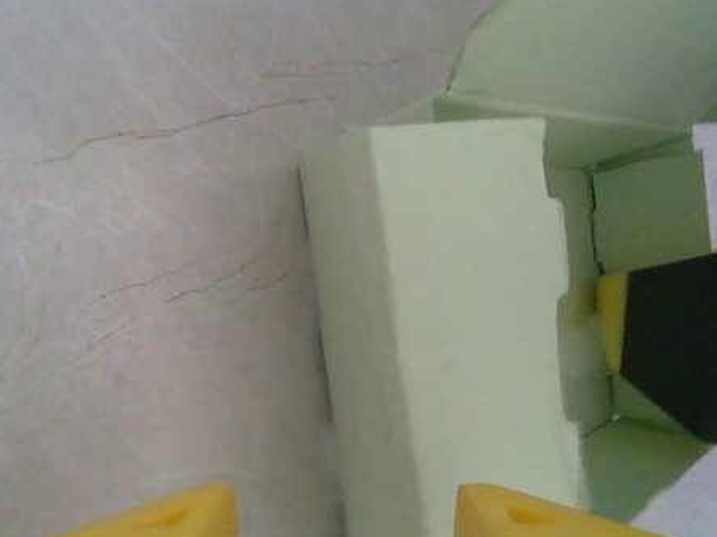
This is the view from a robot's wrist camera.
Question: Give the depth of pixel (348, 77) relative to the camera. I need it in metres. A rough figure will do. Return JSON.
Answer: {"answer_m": 0.16}

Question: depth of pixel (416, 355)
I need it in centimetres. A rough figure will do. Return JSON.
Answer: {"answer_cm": 11}

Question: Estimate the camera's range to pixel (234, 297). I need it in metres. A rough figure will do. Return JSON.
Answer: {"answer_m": 0.13}

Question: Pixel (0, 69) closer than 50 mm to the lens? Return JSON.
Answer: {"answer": false}

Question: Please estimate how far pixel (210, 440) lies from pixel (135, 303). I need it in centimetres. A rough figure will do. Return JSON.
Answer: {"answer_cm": 3}

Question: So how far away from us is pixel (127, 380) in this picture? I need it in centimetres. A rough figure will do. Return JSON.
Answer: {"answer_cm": 11}

